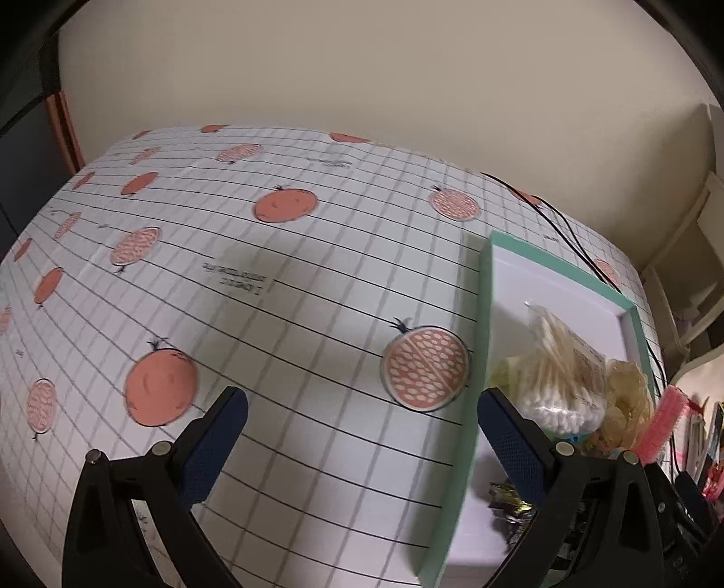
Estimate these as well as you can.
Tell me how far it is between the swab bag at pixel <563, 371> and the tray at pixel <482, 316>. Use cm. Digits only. 8.5
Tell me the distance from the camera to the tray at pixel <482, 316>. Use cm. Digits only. 20.4
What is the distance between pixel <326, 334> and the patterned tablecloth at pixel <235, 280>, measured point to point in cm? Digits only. 9.3
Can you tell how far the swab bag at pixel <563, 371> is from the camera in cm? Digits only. 12.8
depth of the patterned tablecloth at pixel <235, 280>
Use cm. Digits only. 21.7
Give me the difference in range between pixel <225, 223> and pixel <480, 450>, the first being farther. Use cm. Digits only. 9.8
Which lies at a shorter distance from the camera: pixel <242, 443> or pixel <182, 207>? pixel <242, 443>
